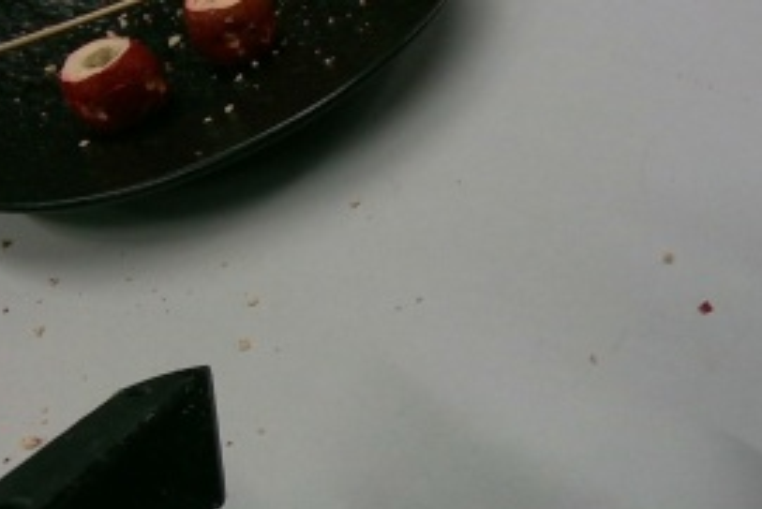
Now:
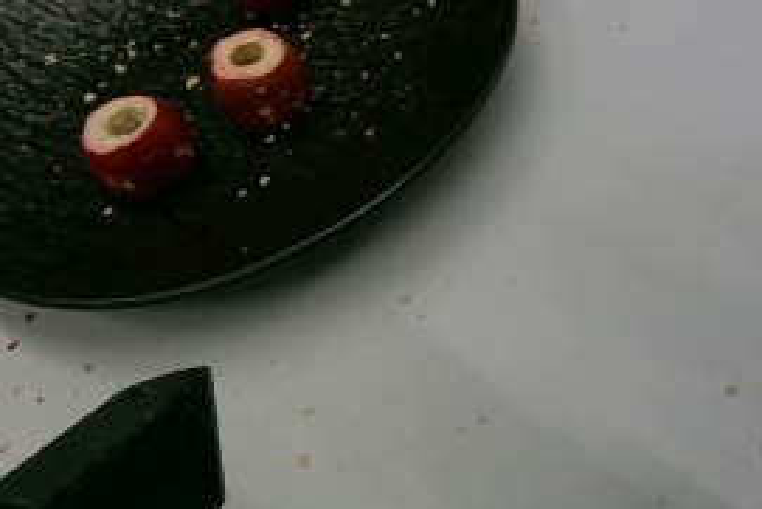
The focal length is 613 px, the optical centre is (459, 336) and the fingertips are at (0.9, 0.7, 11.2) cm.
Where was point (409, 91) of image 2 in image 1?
[367, 26]
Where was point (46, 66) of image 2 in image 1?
[44, 37]
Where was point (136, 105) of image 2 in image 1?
[113, 45]
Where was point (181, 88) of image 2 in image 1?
[164, 46]
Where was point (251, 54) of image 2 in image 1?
out of view
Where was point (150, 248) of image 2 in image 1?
[115, 165]
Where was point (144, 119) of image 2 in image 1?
[118, 54]
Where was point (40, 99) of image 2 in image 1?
[36, 63]
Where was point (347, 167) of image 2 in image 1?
[303, 87]
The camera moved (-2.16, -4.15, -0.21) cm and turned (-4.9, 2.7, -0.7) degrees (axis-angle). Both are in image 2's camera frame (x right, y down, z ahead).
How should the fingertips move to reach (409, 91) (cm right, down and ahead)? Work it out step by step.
Match in image 1: (367, 26)
Lens distortion: small
Corrected for the turn = (367, 26) rotated by (4.9, -2.7, 0.7) degrees = (336, -47)
Disparity in y = -47 - 91 = -138 px
Pixels from centre = -47 - 336 = -383 px
Depth = (focal length · move down - pixels from centre · move ahead) / disparity = (613 · (-4.15) - (-383) · (-0.21)) / (-138) = (-2543.95 - 80.43) / (-138) = -2624.38 / (-138) = 19.0 cm
Right of the camera = (x - centre x) · depth / focal length = (409 - 459) · 19.0 / 613 = -1.5 cm
Down from the camera = (y - centre y) · depth / focal length = (91 - 336) · 19.0 / 613 = -7.6 cm
From the fingertips = (right, down, depth) - fingertips = (-1.5, -7.6, 19.0) - (0.9, 0.7, 11.2) = (-2.4, -8.3, 7.8) cm
Would the fingertips close on that exact spot? no
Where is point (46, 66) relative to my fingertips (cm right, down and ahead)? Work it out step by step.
Match in image 1: (44, 37)
Lens distortion: small
Corrected for the turn = (44, 37) rotated by (4.9, -2.7, 0.7) degrees = (-17, -49)
Disparity in y = -49 - 66 = -115 px
Pixels from centre = -49 - 336 = -385 px
Depth = (focal length · move down - pixels from centre · move ahead) / disparity = (613 · (-4.15) - (-385) · (-0.21)) / (-115) = (-2543.95 - 80.85) / (-115) = -2624.8 / (-115) = 22.8 cm
Right of the camera ≈ -15.6 cm
Down from the camera ≈ -10.2 cm
From the fingertips = (right, down, depth) - fingertips = (-15.6, -10.2, 22.8) - (0.9, 0.7, 11.2) = (-16.5, -10.9, 11.6) cm
Would the fingertips close on that exact spot? no
